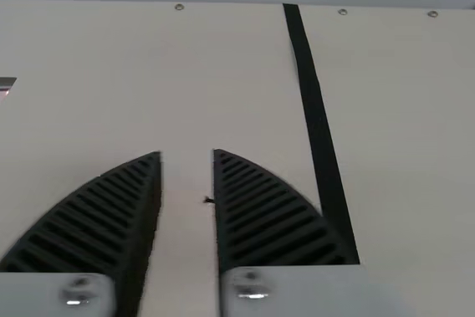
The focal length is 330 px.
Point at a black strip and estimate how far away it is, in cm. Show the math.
Location: (323, 154)
Edges: (308, 136), (330, 131)
Size in the image = √((330 - 308)² + (136 - 131)²) = 23 px
True size ≈ 2.5 cm
Depth = focal length × true size / size in the image = 330 × 2.5 / 23 = 35.9 cm
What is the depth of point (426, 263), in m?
0.271
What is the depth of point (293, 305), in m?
0.063
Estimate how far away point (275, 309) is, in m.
0.062
